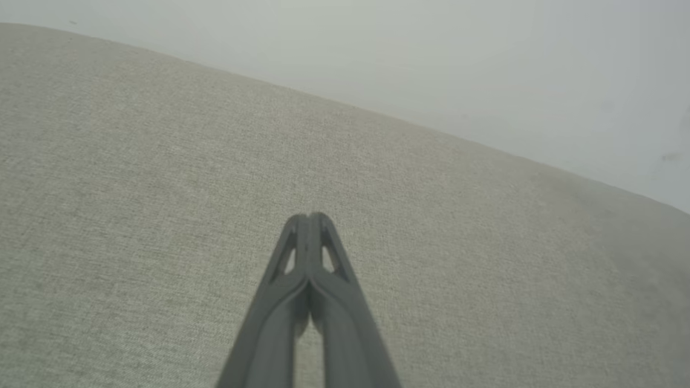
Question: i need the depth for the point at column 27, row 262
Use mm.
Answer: Around 182mm.

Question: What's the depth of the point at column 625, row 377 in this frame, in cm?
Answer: 25.7cm or so.

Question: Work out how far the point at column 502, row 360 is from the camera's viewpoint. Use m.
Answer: 0.236m or so.

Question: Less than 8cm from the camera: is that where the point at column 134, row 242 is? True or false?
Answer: false

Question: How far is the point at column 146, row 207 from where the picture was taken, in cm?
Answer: Its depth is about 23.2cm.

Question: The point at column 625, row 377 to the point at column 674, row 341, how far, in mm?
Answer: Close to 88mm.

